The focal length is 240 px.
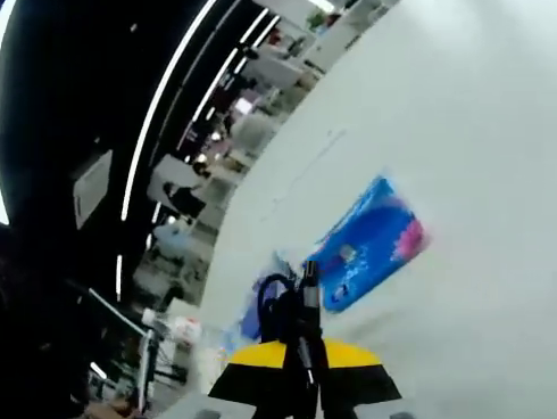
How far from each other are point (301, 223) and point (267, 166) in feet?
1.70

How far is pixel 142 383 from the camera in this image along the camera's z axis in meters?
0.48

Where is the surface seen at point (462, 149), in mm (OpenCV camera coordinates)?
(169, -60, 171)

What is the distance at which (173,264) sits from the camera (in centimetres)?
452.7

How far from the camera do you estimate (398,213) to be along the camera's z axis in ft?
0.65

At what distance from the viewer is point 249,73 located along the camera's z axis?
2.55 metres

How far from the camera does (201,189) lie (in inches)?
118.67

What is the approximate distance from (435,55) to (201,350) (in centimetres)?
62.9

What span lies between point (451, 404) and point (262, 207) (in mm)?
611

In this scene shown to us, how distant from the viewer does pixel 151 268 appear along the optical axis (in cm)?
468.7

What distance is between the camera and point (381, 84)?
385 millimetres

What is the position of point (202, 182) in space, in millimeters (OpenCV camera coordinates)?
(-985, -354, 3014)

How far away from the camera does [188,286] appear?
435.0 centimetres

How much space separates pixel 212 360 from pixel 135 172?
5100mm

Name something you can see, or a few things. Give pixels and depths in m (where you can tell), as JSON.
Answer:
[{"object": "blue packet", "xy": [371, 244], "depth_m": 0.218}, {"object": "black cable coil", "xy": [289, 306]}, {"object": "counter", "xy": [516, 147]}]

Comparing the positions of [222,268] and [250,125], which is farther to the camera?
[250,125]

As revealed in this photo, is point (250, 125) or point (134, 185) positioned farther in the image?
point (134, 185)

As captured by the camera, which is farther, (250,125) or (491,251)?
(250,125)
